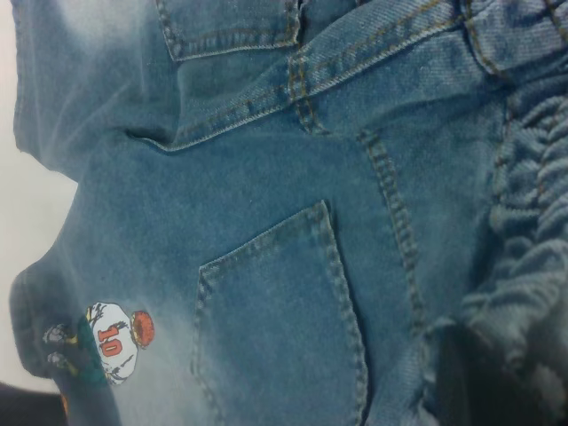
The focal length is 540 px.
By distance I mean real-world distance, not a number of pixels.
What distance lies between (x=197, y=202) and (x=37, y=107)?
0.722ft

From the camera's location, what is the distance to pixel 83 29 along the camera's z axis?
38.3cm

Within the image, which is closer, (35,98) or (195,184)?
(195,184)

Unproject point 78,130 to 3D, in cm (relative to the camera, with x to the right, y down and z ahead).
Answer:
(-15.2, -6.7, 41.0)

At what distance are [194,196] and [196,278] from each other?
4.8 centimetres

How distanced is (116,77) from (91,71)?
0.027 m

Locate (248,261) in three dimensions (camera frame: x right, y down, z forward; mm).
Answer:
(-18, 24, 295)

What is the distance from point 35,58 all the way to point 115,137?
0.124 m

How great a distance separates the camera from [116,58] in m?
0.368

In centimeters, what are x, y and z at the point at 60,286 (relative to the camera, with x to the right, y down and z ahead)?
(-16.8, 5.2, 41.7)

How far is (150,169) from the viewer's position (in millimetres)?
340

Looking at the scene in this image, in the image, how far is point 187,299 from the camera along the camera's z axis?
0.321 metres

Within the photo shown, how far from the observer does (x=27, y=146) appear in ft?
1.600

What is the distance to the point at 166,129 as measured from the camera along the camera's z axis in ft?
1.134

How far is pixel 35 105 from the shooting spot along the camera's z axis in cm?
45.2

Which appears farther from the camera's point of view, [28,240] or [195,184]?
[28,240]

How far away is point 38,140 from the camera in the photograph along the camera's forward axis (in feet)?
1.528

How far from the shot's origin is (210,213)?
30.9 cm

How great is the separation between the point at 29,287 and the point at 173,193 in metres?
0.184
